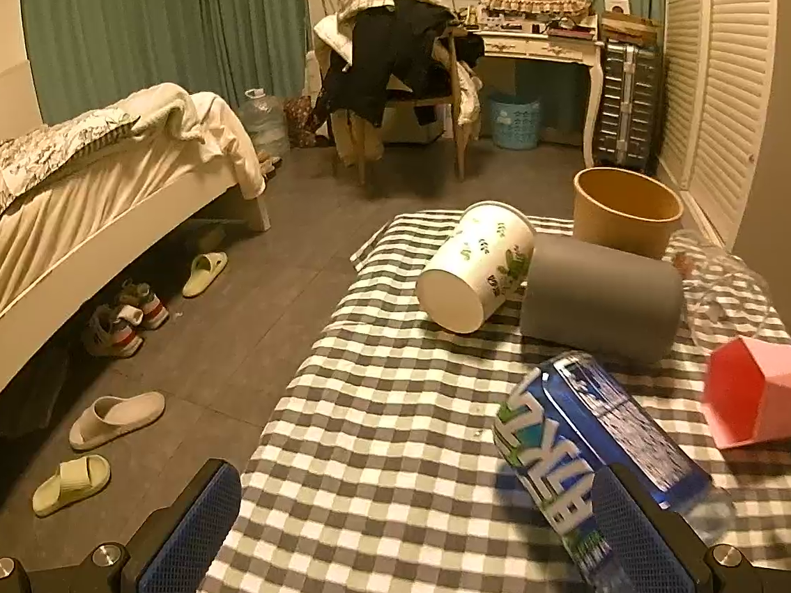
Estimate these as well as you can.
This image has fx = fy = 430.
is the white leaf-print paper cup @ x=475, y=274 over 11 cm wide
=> No.
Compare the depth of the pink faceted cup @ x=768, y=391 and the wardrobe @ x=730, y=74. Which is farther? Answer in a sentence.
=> Given the pink faceted cup @ x=768, y=391 and the wardrobe @ x=730, y=74, the farther one from the lens is the wardrobe.
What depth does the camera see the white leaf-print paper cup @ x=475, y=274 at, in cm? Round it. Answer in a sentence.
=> The z-distance from the camera to the white leaf-print paper cup @ x=475, y=274 is 27 cm.
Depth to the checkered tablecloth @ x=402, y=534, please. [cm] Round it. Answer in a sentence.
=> The checkered tablecloth @ x=402, y=534 appears at a camera distance of 20 cm.
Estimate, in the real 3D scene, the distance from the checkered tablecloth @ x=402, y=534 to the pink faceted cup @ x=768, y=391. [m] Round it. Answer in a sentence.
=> Taking depth into account, the checkered tablecloth @ x=402, y=534 and the pink faceted cup @ x=768, y=391 are 0.21 m apart.
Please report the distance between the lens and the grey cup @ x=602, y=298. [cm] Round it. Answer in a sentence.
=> Looking through the camera, the grey cup @ x=602, y=298 is about 24 cm away.
